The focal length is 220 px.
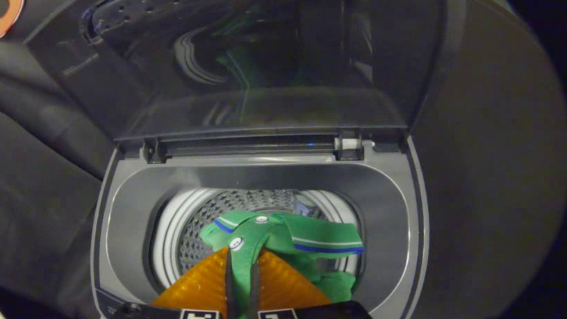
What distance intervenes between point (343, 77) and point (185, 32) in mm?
134

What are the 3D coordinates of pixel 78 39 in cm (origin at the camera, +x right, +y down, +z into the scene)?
(-17.1, -12.5, 10.1)

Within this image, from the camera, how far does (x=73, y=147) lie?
569 millimetres

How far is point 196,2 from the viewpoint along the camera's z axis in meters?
0.103

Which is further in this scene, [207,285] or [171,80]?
[171,80]

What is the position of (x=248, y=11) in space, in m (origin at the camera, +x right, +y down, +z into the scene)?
(-0.018, -0.115, 0.118)

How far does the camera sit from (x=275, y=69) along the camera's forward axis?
16.9 centimetres

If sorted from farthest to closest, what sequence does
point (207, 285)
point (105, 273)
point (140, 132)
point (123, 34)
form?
point (140, 132), point (105, 273), point (123, 34), point (207, 285)

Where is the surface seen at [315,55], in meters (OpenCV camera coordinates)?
(0.028, -0.093, 0.157)

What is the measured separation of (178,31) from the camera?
4.89 inches

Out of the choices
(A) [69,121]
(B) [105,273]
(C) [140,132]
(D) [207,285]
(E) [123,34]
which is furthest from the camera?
(A) [69,121]

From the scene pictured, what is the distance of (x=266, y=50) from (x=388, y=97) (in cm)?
12.4

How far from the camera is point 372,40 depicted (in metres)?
0.140

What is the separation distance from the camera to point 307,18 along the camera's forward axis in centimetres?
12.5

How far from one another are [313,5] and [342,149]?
161mm

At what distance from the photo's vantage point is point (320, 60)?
162 mm

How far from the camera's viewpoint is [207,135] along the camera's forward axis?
0.786ft

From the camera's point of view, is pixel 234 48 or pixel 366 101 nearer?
pixel 234 48

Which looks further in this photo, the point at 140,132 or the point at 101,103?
the point at 140,132

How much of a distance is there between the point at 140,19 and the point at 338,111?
198 millimetres

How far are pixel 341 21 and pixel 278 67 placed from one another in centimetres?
6.8

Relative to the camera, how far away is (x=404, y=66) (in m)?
0.157

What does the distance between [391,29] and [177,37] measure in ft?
0.536
